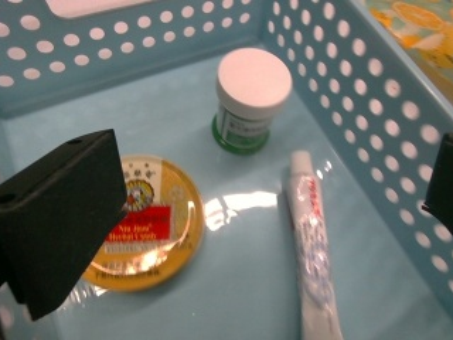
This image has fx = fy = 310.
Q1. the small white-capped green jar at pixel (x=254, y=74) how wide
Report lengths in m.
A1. 0.035 metres

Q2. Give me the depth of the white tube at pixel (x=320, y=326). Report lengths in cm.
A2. 14.9 centimetres

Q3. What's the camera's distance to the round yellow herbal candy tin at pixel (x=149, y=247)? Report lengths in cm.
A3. 15.0 centimetres

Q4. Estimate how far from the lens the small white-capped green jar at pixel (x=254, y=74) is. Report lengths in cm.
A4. 16.4 centimetres

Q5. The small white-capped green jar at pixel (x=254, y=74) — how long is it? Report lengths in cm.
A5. 6.5 centimetres

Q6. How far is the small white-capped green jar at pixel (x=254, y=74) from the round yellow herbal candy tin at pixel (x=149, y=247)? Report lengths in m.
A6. 0.103 metres

